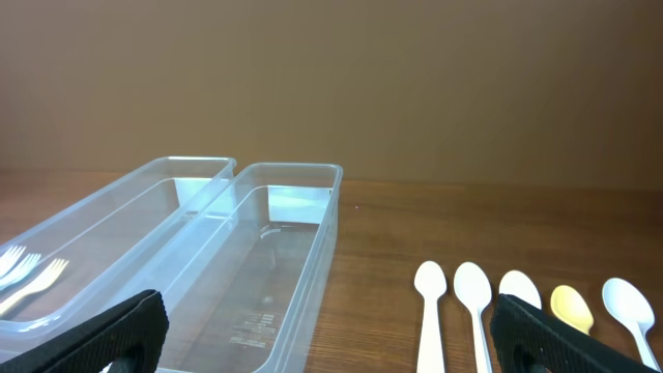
Tell me if the yellow spoon is further right than the fingers.

Yep

How much more must the gripper move forward for its fingers to be level with the yellow spoon?

~17.4 centimetres

